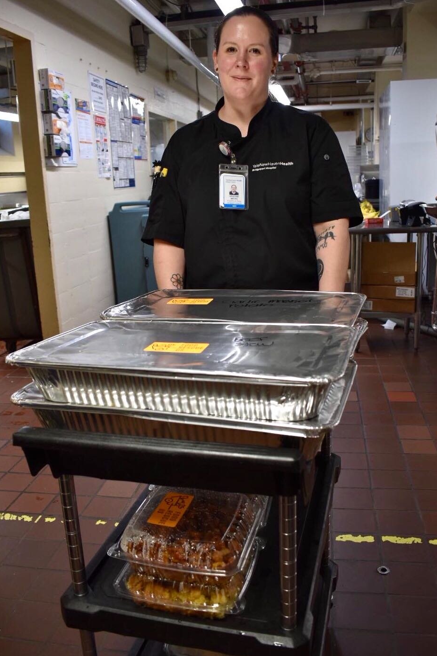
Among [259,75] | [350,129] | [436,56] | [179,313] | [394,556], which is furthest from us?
[350,129]

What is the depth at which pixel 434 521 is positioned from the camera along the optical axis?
2049 mm

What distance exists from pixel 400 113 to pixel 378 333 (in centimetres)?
270

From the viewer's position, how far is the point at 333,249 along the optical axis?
1.48 metres

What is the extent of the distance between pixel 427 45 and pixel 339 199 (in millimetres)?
5976

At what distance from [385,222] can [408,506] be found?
120 inches

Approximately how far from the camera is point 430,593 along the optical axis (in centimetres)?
169

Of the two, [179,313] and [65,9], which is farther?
[65,9]

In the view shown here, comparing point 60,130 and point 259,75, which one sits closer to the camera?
point 259,75

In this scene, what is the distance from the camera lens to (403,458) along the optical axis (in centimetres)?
253

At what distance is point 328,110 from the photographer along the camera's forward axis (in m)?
14.6

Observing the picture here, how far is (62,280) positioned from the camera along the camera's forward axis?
4.25 meters

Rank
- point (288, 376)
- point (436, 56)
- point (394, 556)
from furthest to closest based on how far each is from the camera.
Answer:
point (436, 56) > point (394, 556) > point (288, 376)

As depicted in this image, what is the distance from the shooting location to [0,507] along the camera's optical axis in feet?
7.44

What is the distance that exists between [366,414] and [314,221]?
1805 millimetres

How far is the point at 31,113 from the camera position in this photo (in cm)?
389

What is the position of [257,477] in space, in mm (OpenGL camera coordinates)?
(57, -216, -813)

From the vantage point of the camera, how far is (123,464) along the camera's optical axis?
0.87m

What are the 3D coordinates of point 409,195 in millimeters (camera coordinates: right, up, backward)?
(2054, 1427, -6088)

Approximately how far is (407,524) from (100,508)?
1163 millimetres

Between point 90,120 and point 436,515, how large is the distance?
13.0 feet

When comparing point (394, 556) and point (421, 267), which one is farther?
point (421, 267)

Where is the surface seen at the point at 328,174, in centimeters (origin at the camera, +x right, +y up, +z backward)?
(28, 39, -144)
